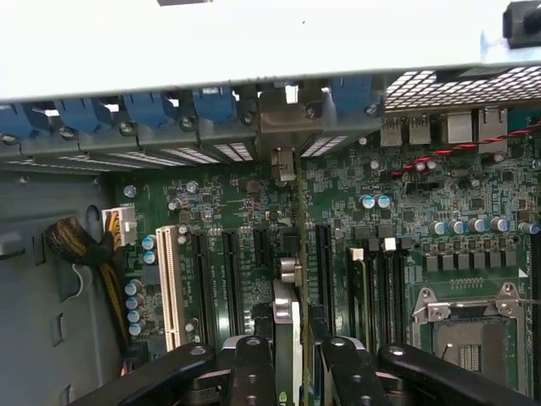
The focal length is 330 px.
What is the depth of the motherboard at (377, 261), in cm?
22.2
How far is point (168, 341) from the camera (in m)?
0.214
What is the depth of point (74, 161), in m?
0.140
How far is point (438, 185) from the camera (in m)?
0.205
